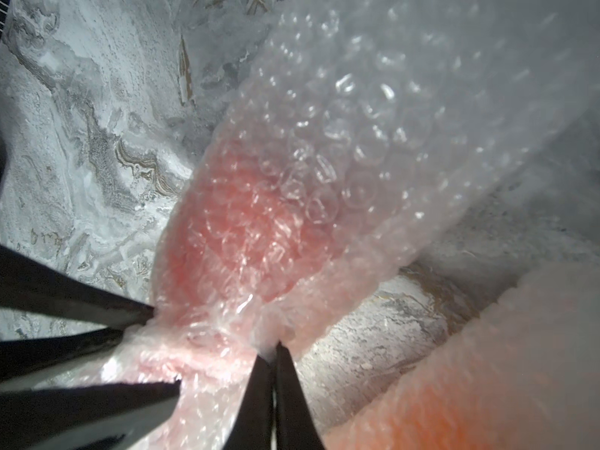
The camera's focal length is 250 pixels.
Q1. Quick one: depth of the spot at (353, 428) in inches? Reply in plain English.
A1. It's about 5.8 inches away.

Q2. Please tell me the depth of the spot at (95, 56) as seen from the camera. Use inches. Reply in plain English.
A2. Somewhere near 8.2 inches.

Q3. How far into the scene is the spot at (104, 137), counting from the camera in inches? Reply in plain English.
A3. It's roughly 8.2 inches from the lens.

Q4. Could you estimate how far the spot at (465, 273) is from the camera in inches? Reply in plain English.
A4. I'd estimate 5.5 inches.

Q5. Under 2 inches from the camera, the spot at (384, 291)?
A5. no

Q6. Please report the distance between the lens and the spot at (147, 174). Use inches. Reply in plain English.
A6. 7.7 inches from the camera.

